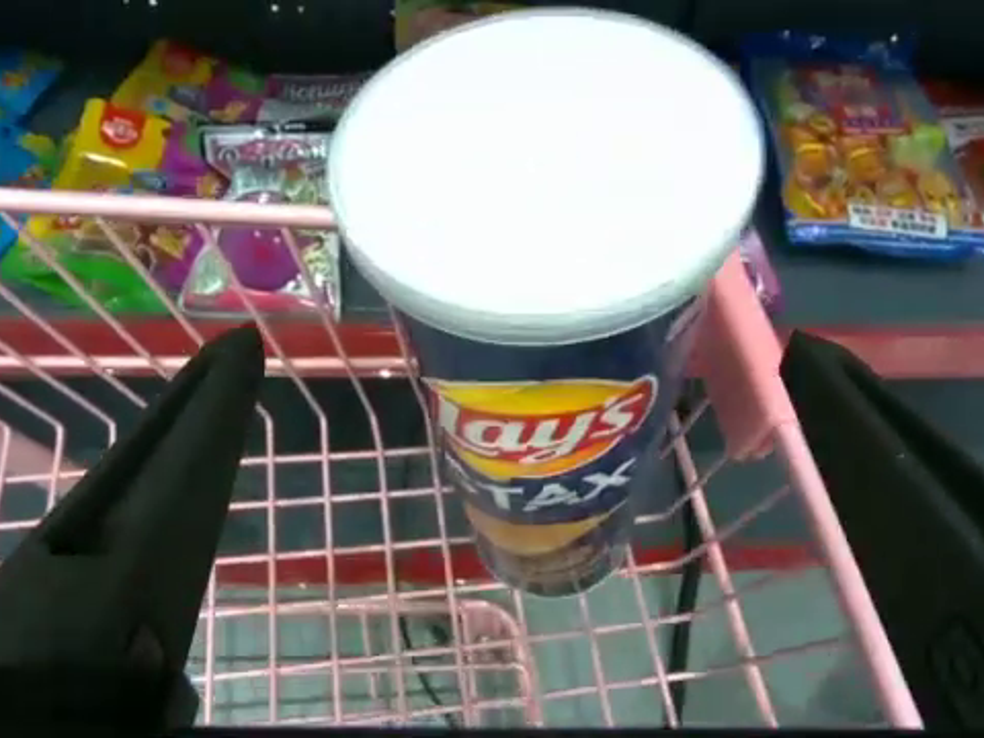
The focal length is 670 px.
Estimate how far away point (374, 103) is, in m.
0.12
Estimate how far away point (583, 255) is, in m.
0.10
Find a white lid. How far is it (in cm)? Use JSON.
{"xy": [548, 146], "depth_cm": 10.9}
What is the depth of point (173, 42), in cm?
56.2
